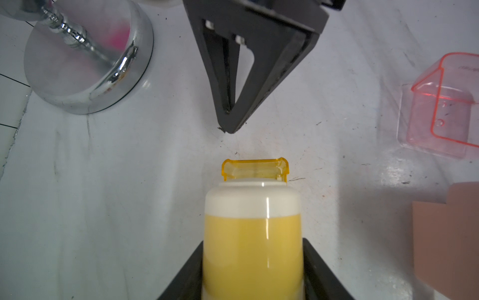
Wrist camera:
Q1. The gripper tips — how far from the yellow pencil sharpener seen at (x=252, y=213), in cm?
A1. 3.8 centimeters

